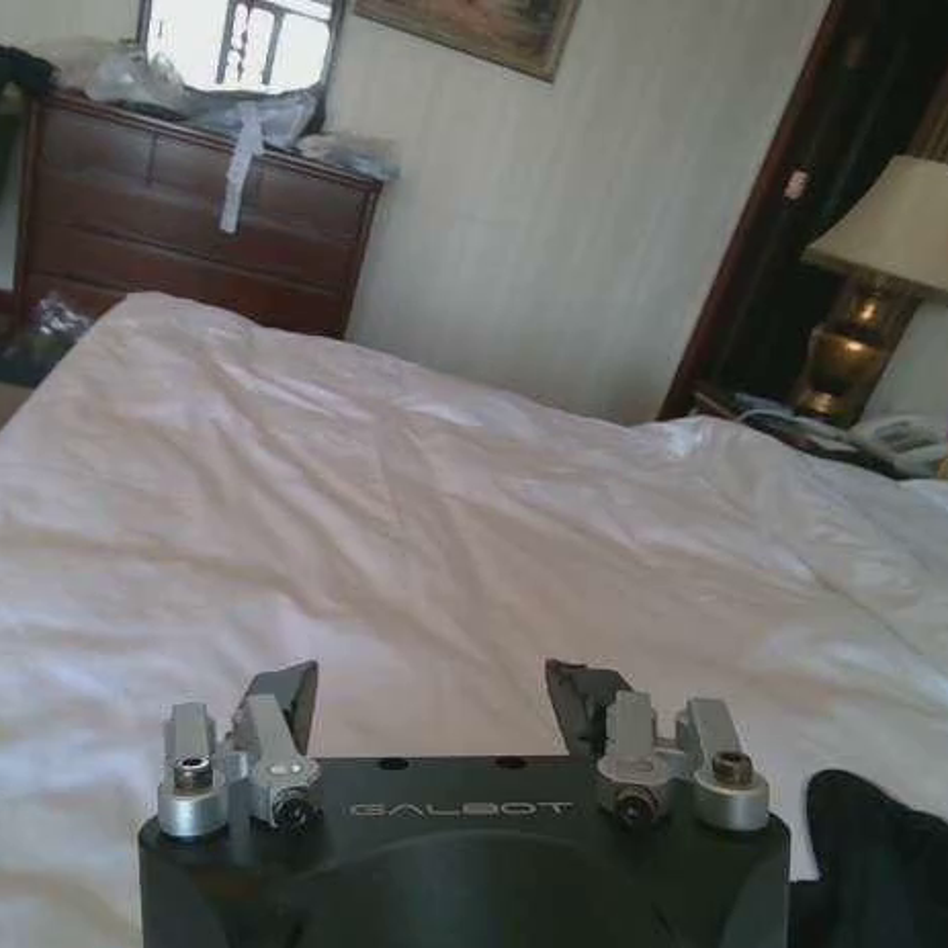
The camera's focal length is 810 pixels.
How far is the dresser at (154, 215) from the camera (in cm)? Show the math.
True span ≈ 115.0 cm
Endpoints: (24, 204), (366, 234)
Apparent span = √((366 - 24)² + (234 - 204)²) = 343 px
Depth = focal length · true span / apparent span = 810 · 115.0 / 343 = 271.6 cm
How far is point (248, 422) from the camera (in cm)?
103.3
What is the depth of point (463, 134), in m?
3.150
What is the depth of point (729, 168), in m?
3.318
